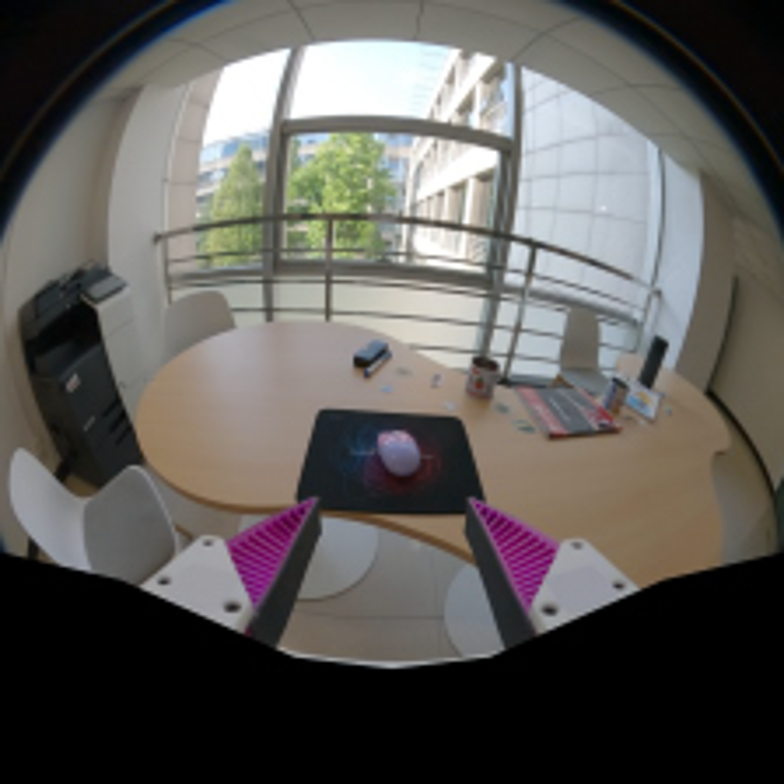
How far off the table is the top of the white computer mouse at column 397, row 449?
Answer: Roughly 4.4 centimeters.
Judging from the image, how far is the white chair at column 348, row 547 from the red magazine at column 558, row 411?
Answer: Roughly 90.9 centimeters.
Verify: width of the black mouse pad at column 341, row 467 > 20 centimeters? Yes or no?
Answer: Yes.
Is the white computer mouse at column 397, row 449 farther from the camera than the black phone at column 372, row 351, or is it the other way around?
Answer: The black phone.
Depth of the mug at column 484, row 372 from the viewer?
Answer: Roughly 68.1 centimeters.
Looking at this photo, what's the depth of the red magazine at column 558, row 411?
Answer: Roughly 69.6 centimeters.
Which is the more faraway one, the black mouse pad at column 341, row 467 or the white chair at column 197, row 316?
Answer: The white chair.
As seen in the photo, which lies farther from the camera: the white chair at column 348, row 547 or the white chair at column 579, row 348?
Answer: The white chair at column 579, row 348.
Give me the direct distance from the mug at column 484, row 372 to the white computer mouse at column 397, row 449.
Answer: Roughly 31.0 centimeters.
